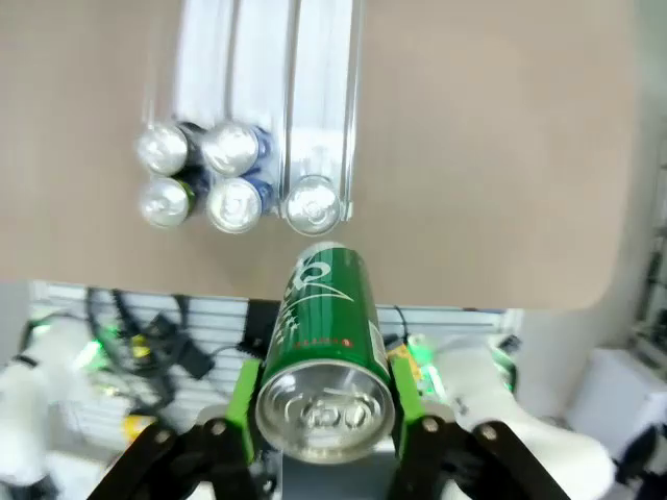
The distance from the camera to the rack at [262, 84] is 42.5 centimeters.
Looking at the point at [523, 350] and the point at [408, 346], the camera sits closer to the point at [408, 346].
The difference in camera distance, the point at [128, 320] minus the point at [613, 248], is 14.3 centimeters.
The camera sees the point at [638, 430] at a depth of 123.5 centimeters.
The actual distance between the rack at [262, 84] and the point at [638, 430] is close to 199.5 centimeters.
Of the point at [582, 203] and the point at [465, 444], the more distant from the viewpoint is the point at [582, 203].
